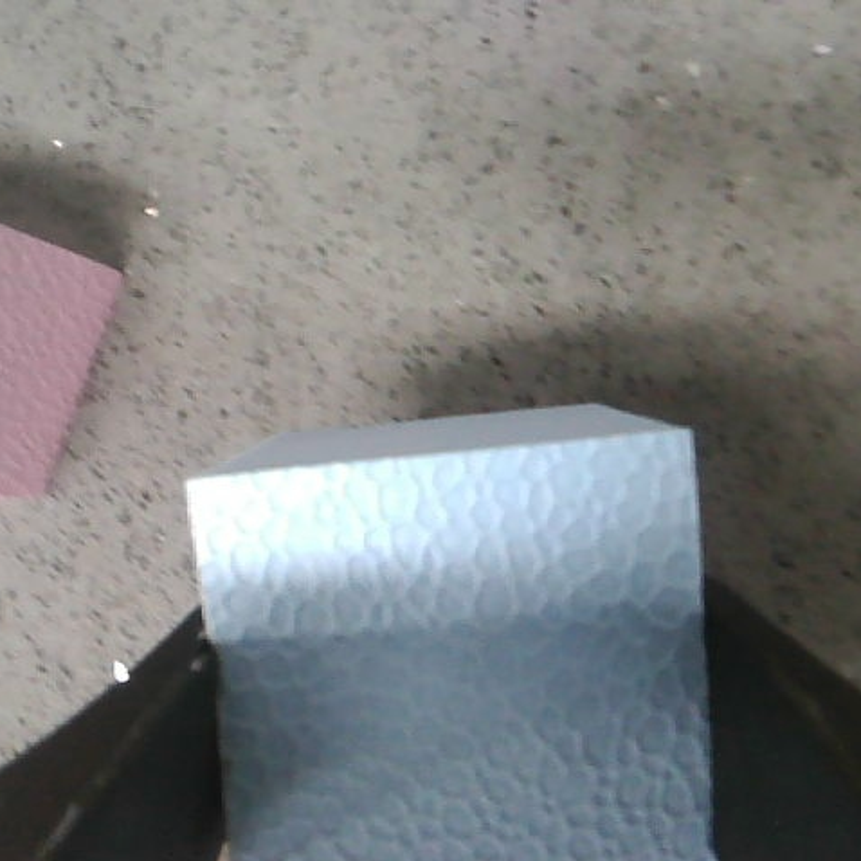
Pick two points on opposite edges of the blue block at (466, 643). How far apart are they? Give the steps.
Physical span ≈ 5.5 cm
Edges: (218, 655), (704, 633)
Span in pixels = sqrt((704 - 218)^2 + (655 - 633)^2) = 486 px
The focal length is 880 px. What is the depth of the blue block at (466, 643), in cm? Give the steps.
Distance = focal length * physical span / span in pixels = 880 * 5.5 / 486 = 10.0 cm
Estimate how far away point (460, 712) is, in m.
0.106
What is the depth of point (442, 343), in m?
0.208
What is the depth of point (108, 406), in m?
0.221
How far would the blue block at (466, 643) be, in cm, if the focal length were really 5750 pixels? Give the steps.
Distance = focal length * physical span / span in pixels = 5750 * 5.5 / 486 = 65.1 cm
